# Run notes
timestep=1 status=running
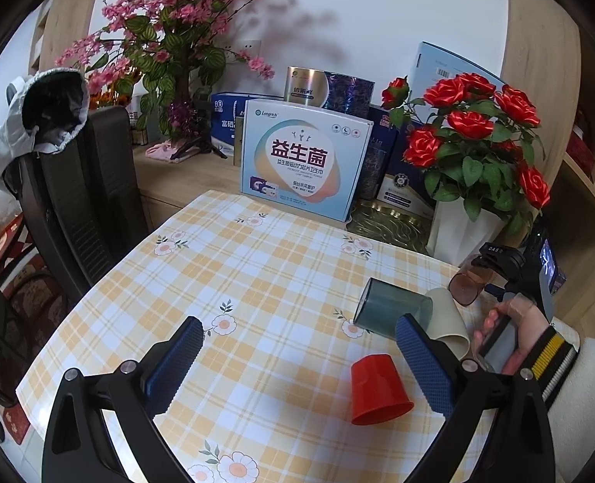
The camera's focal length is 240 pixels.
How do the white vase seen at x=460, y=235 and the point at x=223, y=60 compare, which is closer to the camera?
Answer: the white vase seen at x=460, y=235
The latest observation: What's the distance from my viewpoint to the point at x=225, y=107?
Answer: approx. 67.1 cm
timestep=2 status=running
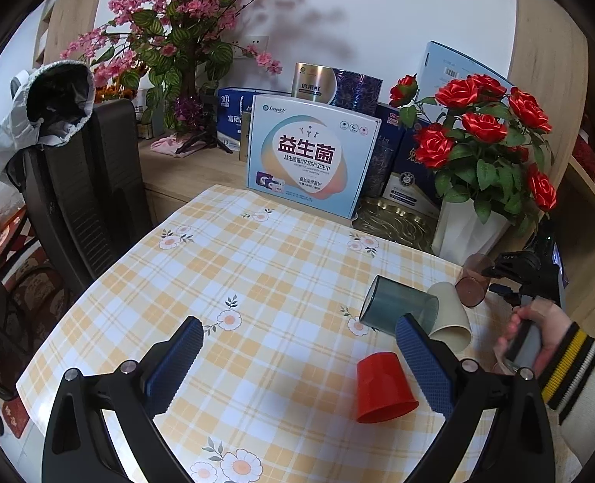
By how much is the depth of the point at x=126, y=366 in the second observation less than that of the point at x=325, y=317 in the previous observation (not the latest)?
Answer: 25.2 cm
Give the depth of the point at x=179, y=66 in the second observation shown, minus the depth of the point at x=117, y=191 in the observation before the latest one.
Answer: 7.4 cm
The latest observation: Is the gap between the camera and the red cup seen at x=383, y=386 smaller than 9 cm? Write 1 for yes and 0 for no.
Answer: 0
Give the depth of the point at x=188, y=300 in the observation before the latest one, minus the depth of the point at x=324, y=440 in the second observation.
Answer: 11.5 cm
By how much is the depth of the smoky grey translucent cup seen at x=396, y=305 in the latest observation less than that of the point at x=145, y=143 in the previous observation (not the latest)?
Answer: 56.9 cm
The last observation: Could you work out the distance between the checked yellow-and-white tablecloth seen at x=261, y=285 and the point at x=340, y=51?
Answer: approx. 70.6 cm
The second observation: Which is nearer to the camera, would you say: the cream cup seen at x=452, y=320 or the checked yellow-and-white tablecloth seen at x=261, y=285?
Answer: the cream cup
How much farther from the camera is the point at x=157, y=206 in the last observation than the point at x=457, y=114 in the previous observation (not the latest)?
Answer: 34.6 cm
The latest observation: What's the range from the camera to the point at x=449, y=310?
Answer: approx. 26.0 cm
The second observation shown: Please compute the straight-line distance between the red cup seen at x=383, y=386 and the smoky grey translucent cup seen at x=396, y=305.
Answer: approx. 10.8 cm
